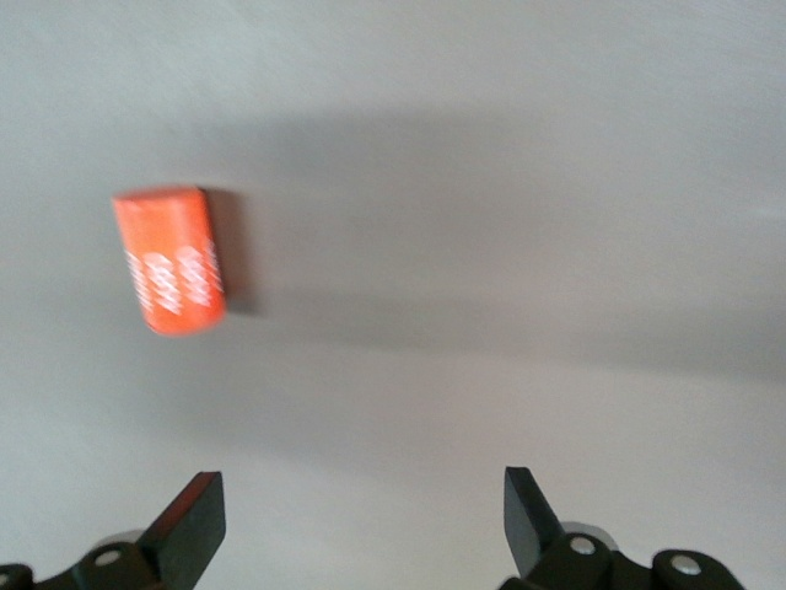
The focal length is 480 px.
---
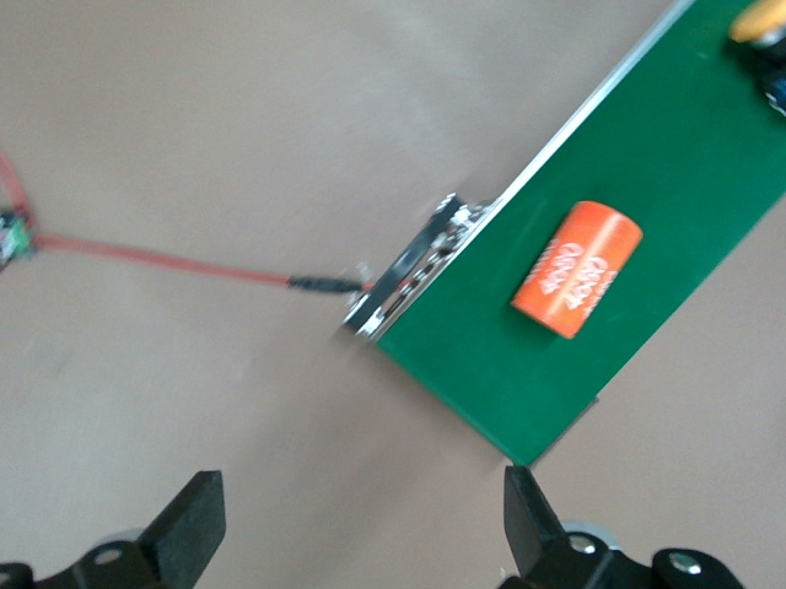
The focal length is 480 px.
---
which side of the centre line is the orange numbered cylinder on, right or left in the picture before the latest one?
Left.

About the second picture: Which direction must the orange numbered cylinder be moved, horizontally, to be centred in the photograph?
Left.

